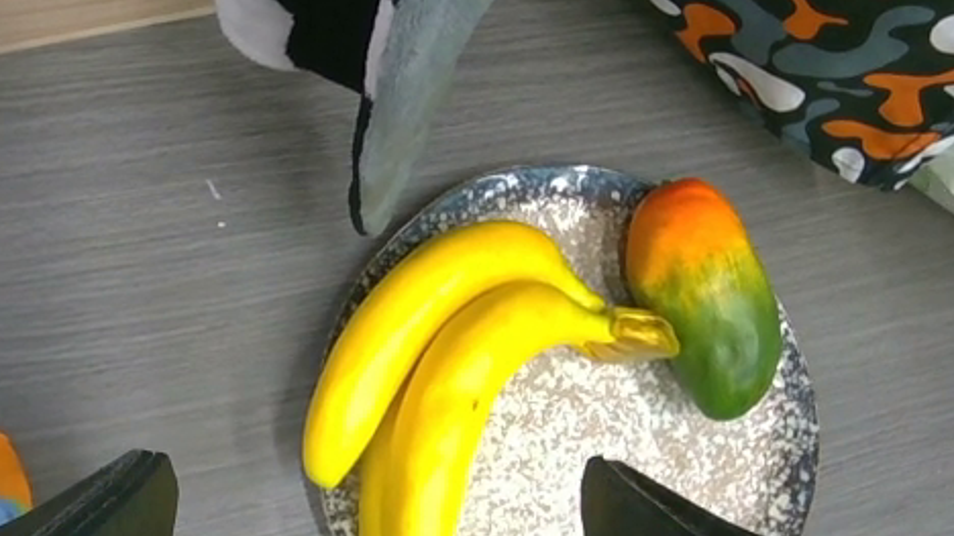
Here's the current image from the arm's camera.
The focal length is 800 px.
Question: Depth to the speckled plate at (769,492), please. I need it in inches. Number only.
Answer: 17.0

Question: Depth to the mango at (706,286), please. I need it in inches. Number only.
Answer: 14.9

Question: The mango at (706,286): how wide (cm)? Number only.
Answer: 5.3

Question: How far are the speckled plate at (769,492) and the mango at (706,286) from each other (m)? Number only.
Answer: 0.131

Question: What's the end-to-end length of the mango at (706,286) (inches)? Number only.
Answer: 4.5

